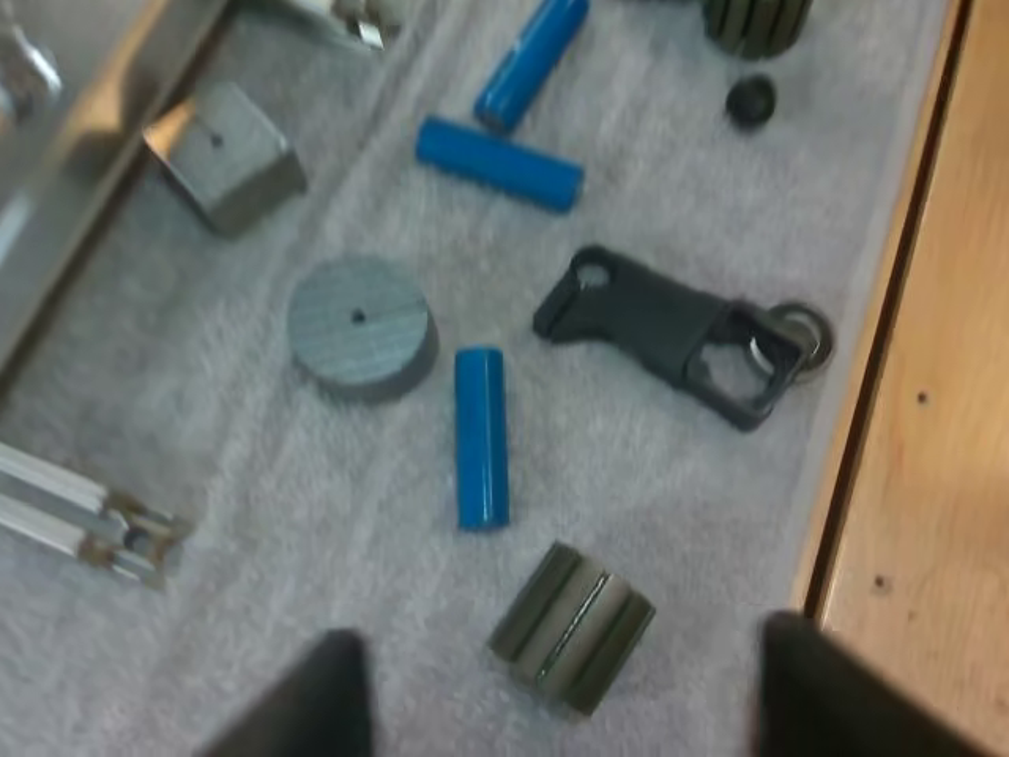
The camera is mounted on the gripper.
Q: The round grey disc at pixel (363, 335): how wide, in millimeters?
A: 51mm.
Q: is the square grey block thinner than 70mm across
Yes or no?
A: Yes.
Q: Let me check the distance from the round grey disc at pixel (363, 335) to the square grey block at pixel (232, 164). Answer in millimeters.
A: 83mm.
